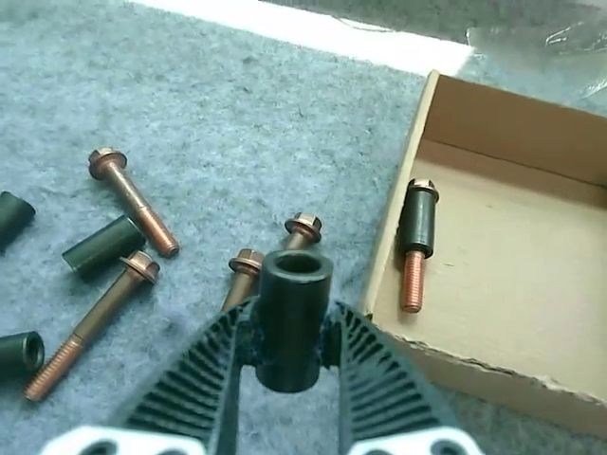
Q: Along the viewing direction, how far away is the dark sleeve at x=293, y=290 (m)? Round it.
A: Maybe 0.10 m.
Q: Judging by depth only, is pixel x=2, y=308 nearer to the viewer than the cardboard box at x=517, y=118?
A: yes
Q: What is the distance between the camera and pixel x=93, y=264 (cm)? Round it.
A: Looks like 20 cm.
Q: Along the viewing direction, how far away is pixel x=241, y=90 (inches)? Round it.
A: 11 in from the camera.
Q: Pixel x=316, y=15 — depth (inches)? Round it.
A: Roughly 14 in from the viewpoint.
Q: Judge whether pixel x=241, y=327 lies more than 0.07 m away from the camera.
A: yes
